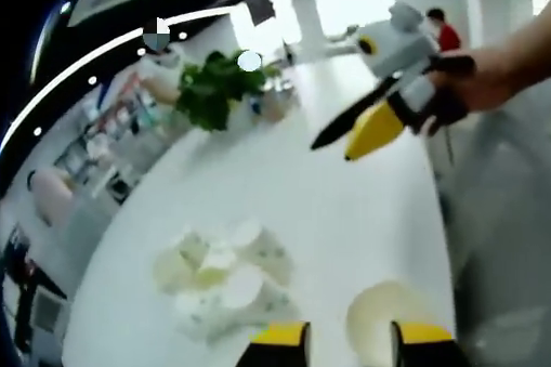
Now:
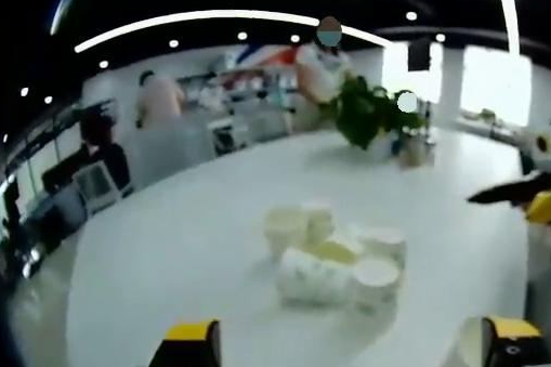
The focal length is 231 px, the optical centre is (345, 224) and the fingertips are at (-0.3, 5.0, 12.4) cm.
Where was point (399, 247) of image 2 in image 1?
[261, 241]
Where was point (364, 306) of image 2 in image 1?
[256, 323]
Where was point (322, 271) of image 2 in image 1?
[209, 304]
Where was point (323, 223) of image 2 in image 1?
[195, 248]
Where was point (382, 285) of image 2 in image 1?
[252, 300]
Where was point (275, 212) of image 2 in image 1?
[157, 263]
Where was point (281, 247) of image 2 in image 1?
[176, 293]
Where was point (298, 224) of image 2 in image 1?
[176, 264]
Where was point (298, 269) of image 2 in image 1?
[191, 314]
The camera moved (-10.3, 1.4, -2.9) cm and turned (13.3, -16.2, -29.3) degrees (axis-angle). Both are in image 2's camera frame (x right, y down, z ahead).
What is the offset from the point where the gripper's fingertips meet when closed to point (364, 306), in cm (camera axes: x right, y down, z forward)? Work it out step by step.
In image 1: (256, 323)
Lens distortion: too large to triangulate
Depth ≈ 23.5 cm
Right of the camera ≈ 2.0 cm
Down from the camera ≈ 8.8 cm
Offset = (right, down, depth) - fingertips = (2.0, 8.8, 23.5) - (-0.3, 5.0, 12.4) = (2.3, 3.8, 11.1) cm
Would the fingertips close on that exact spot? no
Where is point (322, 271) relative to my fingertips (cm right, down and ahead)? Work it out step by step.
In image 1: (209, 304)
Lens distortion: too large to triangulate
Depth ≈ 27.0 cm
Right of the camera ≈ -2.8 cm
Down from the camera ≈ 5.6 cm
Offset = (right, down, depth) - fingertips = (-2.8, 5.6, 27.0) - (-0.3, 5.0, 12.4) = (-2.5, 0.6, 14.6) cm
Would the fingertips close on that exact spot? no
